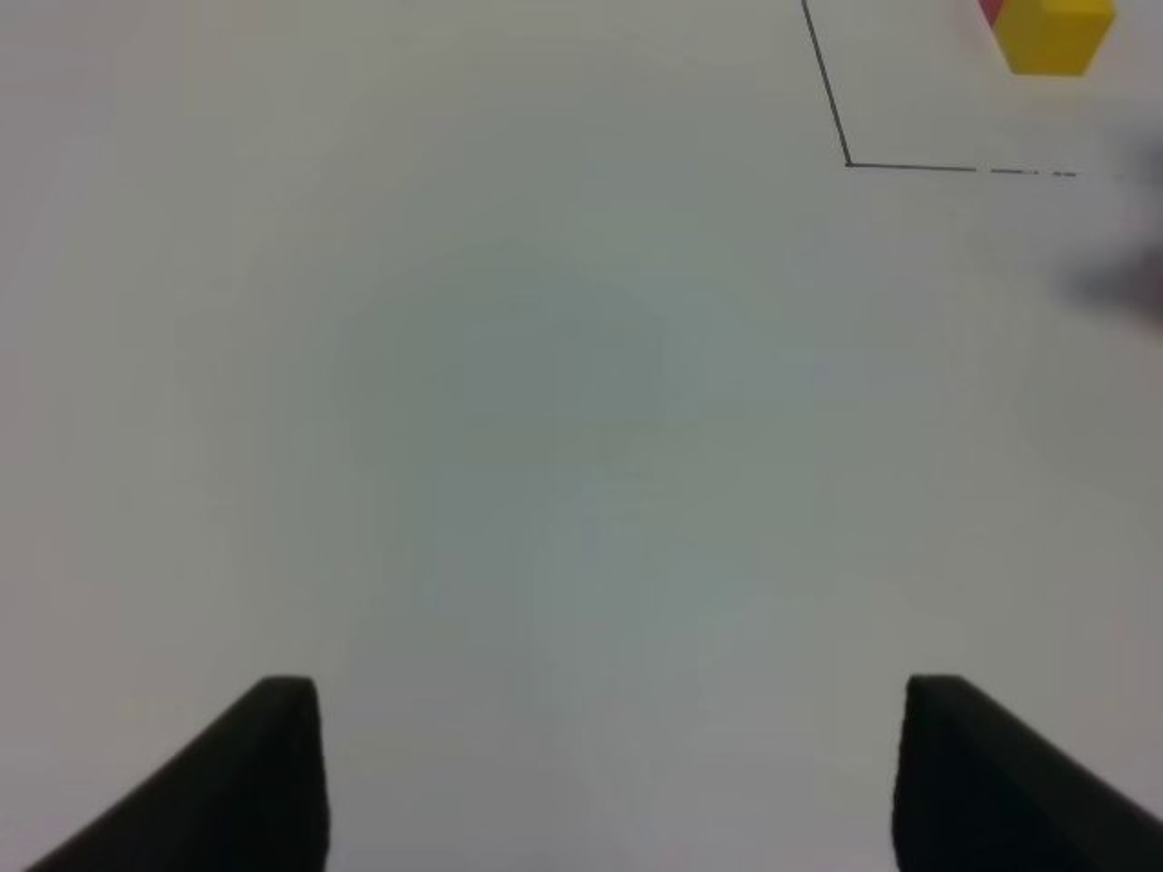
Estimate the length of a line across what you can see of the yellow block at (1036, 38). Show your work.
Actual size ≈ 4.9 cm
Edges: (996, 38), (1103, 38)
Apparent size = 1103 - 996 = 107 px
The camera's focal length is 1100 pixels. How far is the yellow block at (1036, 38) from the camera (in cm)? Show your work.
Depth = focal length * actual size / apparent size = 1100 * 4.9 / 107 = 50.4 cm
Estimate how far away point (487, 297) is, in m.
0.418
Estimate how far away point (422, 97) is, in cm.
49.7
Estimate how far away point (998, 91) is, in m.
0.521
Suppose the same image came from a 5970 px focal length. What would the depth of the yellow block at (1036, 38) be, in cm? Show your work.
Depth = focal length * actual size / apparent size = 5970 * 4.9 / 107 = 273.4 cm
